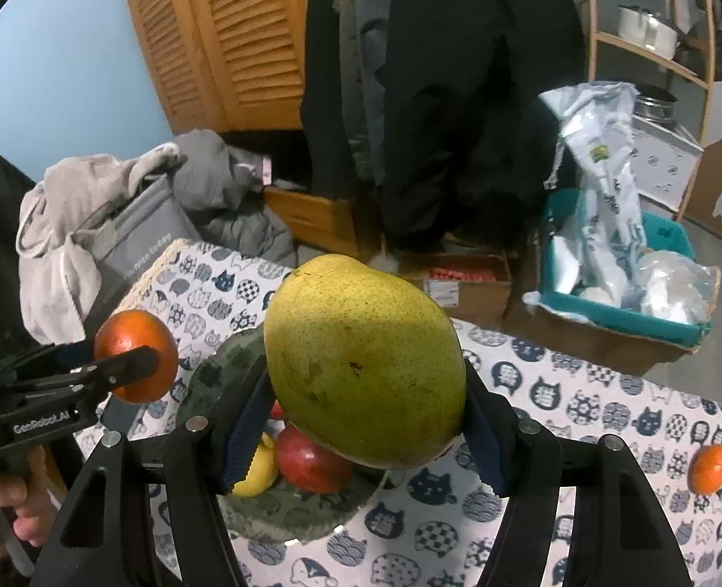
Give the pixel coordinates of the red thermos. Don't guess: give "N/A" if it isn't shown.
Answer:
N/A
Compare the depth of the spot at pixel (232,443) and the spot at pixel (248,193). Which is farther? Reply in plain English.
Answer:
From the camera's viewpoint, the farther of the spot at pixel (232,443) and the spot at pixel (248,193) is the spot at pixel (248,193).
quick q: the big yellow-green pear under 7.1 inches from the cam? (yes/no)
Don't guess: give "N/A" if it isn't shown.
Answer:
Yes.
